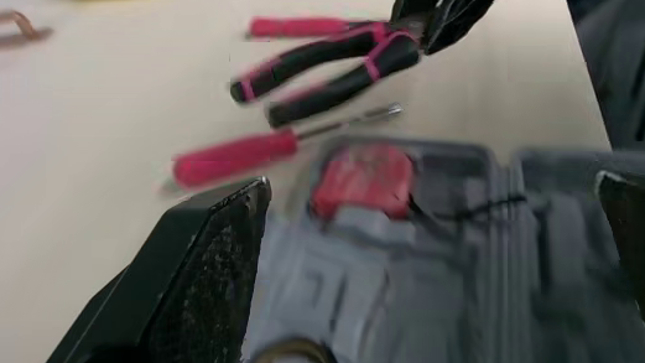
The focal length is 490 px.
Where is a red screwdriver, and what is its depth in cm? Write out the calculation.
Pixel: (234, 157)
Opposite edges: (173, 175), (400, 112)
Size in pixels = √((400 − 173)² + (175 − 112)²) = 236 px
Actual size ≈ 17.3 cm
Distance = focal length × actual size / size in pixels = 490 × 17.3 / 236 = 35.9 cm
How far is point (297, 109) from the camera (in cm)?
27.7
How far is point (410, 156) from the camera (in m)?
0.325
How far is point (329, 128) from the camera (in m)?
0.364
